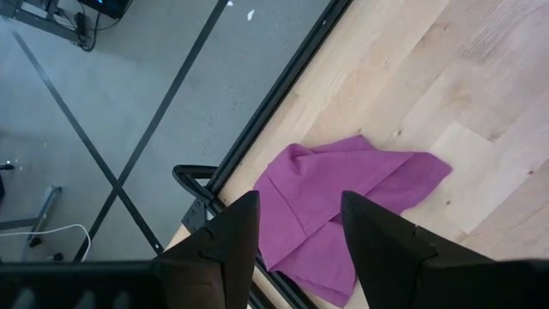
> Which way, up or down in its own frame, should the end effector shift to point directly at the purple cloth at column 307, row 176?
It's down.
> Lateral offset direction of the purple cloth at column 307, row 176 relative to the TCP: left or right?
Right, I think.
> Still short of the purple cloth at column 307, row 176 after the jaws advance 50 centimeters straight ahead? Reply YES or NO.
NO
